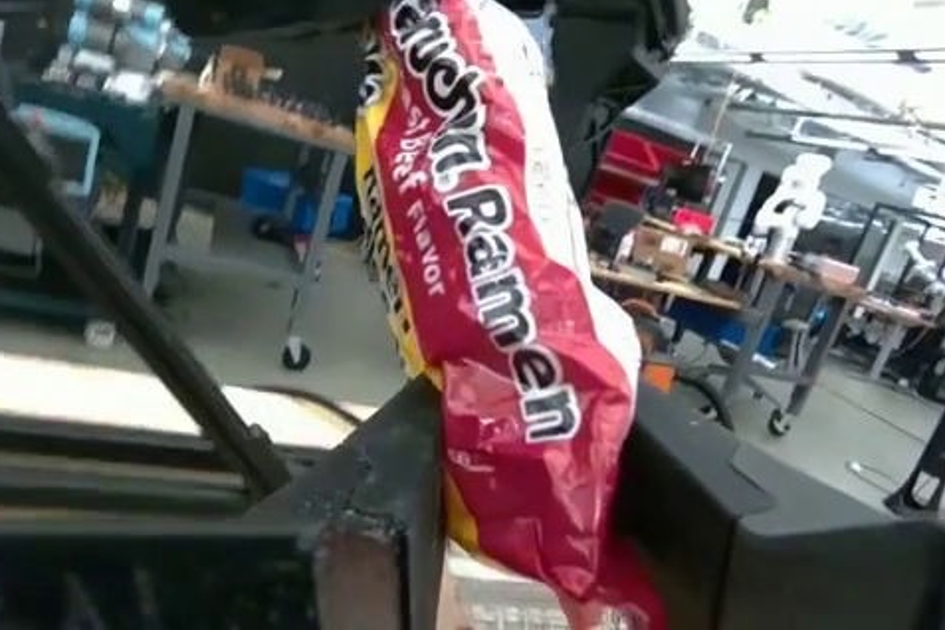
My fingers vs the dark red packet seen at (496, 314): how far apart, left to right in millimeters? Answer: 4 left
